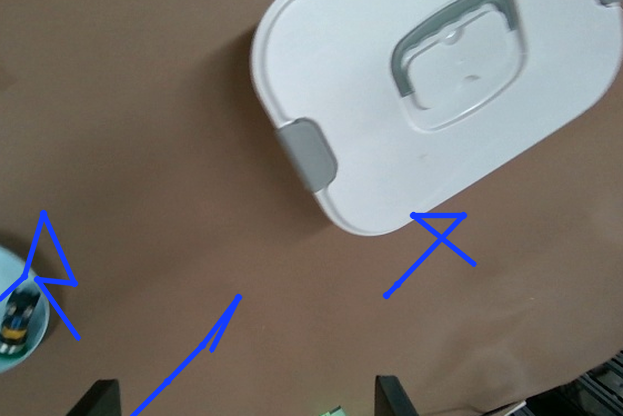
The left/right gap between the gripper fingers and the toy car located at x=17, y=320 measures 28.7 cm left.
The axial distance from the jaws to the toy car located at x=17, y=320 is 31.5 cm.
